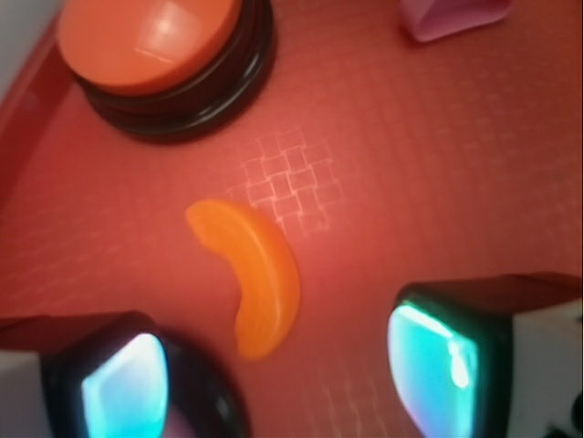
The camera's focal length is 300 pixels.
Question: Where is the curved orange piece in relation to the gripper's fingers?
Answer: It is lying on the red surface, between the two gripper fingers.

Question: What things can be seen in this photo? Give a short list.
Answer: Orange crescent, orange-topped black round object, pink object, red tray, gripper fingers

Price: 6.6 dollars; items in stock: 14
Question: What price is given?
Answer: 6.6 dollars

Question: So how far away from us is the orange button near column 160, row 49 in this picture? Measure in cm. Tell me briefly.
Answer: About 9.5 cm.

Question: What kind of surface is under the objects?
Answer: They are on a red surface with a woven-looking texture.

